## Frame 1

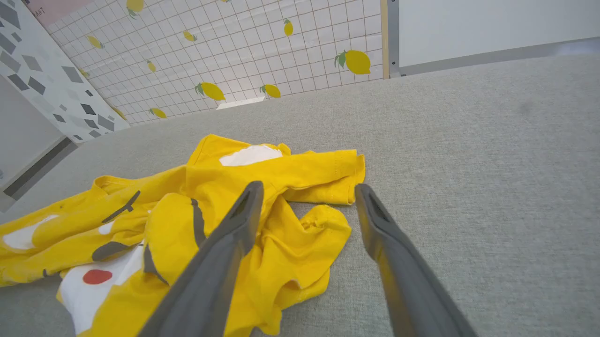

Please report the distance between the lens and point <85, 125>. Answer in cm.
122.8 cm

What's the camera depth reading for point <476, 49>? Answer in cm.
82.7 cm

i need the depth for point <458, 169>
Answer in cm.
18.0 cm

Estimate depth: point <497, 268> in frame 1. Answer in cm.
12.8 cm

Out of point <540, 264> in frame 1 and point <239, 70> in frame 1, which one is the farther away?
point <239, 70> in frame 1

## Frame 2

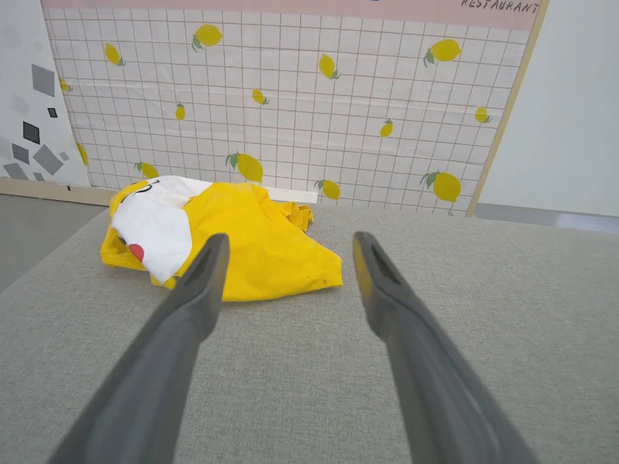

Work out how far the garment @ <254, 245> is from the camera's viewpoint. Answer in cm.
29.6 cm

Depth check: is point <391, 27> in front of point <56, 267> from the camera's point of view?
no

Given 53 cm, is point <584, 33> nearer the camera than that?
no

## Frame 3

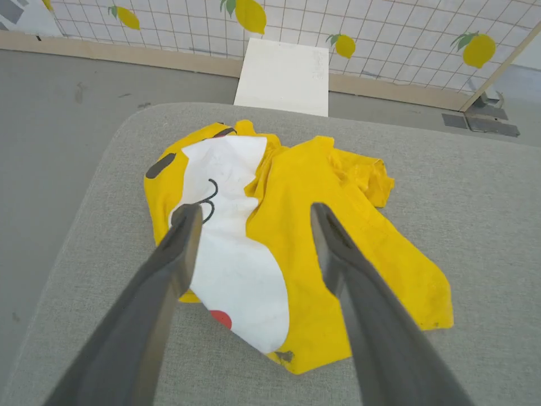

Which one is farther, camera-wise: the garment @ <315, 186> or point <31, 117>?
point <31, 117>

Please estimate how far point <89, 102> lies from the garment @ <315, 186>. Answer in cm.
84.4 cm

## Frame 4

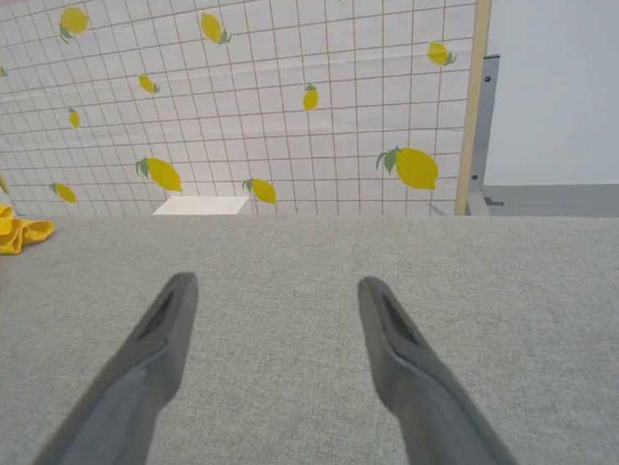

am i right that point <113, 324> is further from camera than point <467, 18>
no

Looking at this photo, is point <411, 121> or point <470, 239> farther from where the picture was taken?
point <411, 121>

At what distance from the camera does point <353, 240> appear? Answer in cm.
33.8 cm

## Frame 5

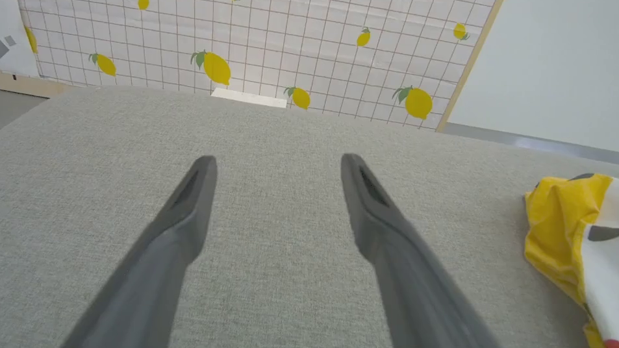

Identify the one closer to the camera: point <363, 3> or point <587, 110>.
point <363, 3>

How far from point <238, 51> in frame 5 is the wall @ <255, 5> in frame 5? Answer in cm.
13.0 cm

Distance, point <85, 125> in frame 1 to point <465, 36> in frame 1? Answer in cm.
183.5 cm

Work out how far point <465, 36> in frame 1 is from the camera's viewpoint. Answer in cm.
80.3 cm

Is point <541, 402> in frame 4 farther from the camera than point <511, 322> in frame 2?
no

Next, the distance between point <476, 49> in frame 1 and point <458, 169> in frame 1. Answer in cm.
94.0 cm

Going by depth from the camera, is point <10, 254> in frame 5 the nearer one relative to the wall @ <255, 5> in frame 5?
yes

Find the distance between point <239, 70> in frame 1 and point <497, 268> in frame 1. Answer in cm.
91.5 cm

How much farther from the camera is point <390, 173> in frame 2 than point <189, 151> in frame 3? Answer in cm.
70.0 cm

